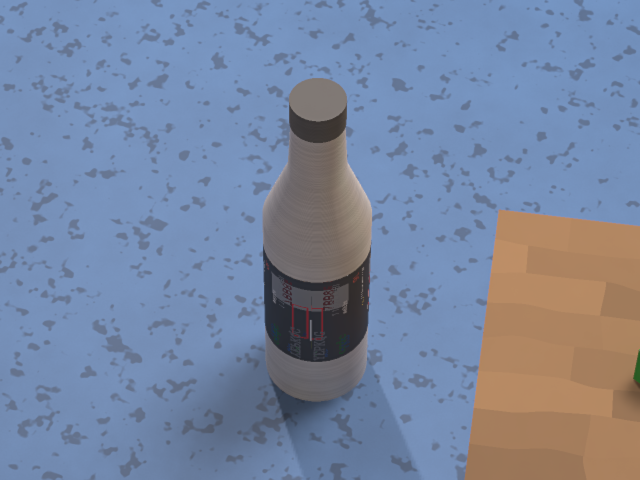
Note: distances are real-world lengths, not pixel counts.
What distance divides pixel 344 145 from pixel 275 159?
260mm

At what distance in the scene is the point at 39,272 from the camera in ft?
4.549

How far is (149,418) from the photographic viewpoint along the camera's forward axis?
4.333ft

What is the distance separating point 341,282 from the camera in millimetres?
1243

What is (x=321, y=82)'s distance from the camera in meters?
1.173

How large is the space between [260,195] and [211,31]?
0.145 metres

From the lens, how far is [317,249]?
121.8 centimetres

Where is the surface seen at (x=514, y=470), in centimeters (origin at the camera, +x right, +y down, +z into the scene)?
(11.1, 13.2, 129.9)

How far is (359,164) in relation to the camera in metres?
1.441

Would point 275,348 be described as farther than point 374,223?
No

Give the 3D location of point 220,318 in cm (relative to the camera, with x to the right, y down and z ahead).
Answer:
(-6.0, 4.7, 136.6)

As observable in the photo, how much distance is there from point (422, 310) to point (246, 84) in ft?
0.701

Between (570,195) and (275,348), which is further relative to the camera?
(570,195)

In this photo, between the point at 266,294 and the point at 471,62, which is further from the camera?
the point at 471,62

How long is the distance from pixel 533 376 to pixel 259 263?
0.602 feet

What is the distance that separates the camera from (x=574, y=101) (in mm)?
1475

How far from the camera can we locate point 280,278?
124.8 centimetres

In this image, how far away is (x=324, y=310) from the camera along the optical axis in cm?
125.9

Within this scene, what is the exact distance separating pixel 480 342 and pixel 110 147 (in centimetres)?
27.5

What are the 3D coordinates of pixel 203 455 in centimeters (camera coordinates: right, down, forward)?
(-6.7, 12.4, 130.5)

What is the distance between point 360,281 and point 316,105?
0.134 m
